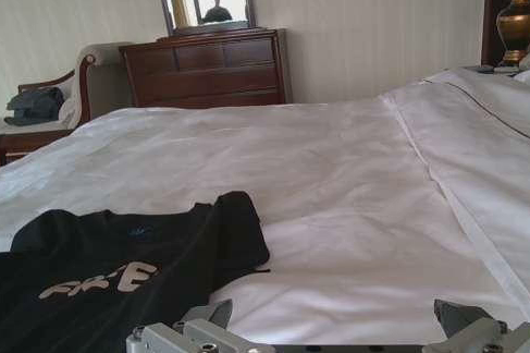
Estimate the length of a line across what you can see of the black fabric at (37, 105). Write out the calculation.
Actual size: about 37.2 cm
Endpoints: (11, 110), (62, 102)
Size in pixels = sqrt((62 - 11)^2 + (110 - 102)^2) = 52 px
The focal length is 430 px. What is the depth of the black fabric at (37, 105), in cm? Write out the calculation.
Depth = focal length * actual size / size in pixels = 430 * 37.2 / 52 = 307.6 cm
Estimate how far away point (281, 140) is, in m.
1.109
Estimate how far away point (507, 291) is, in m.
0.423
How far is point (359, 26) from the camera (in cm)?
336.0
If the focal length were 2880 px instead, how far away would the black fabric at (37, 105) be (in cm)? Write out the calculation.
Depth = focal length * actual size / size in pixels = 2880 * 37.2 / 52 = 2060.3 cm
